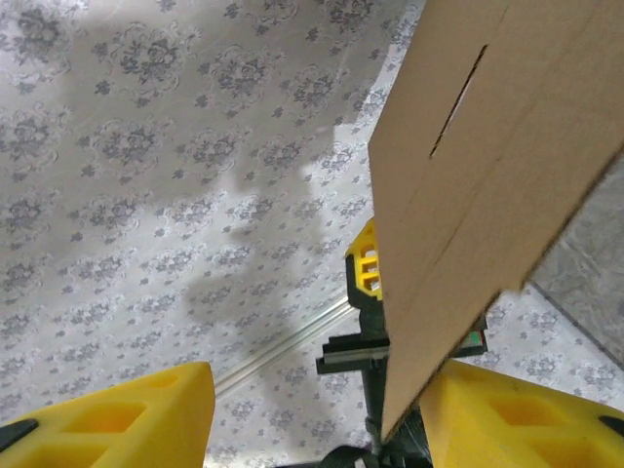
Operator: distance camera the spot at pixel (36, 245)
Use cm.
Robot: That's 39.6 centimeters.
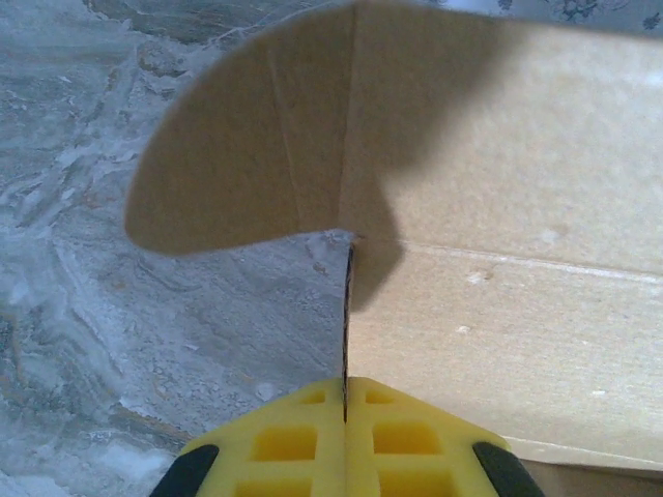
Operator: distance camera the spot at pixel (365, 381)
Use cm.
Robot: That's 8.5 centimeters.
